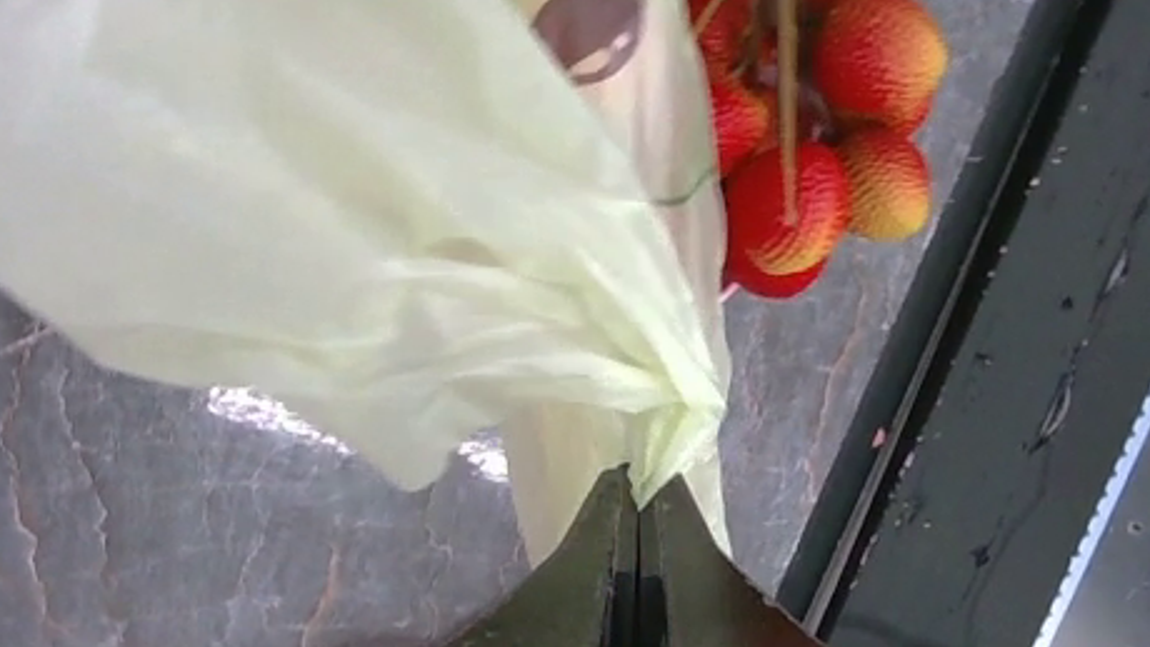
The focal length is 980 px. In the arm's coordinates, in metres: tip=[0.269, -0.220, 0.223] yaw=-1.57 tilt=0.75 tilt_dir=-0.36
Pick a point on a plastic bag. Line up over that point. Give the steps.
Plastic bag: at (341, 211)
Where the gripper would land: (458, 313)
Gap right in the image ≈ -0.041 m
Gap up in the image ≈ 0.042 m
Image right, in the arm's axes = (cos(yaw), sin(yaw)) = (cos(-1.57), sin(-1.57)) = (0.001, -1.000)
Image up, in the arm's axes = (-sin(yaw), cos(yaw)) = (1.000, 0.001)
Move = gap right * image right + gap up * image up = -0.041 * (0.001, -1.000) + 0.042 * (1.000, 0.001) = (0.042, 0.041) m
Goal = tip + move = (0.269, -0.220) + (0.042, 0.041) = (0.311, -0.179) m
Distance to move = sqrt(0.042^2 + 0.041^2) = 0.059 m
Lined up before moving (within 0.02 m)? 0.059 >= 0.02, so no
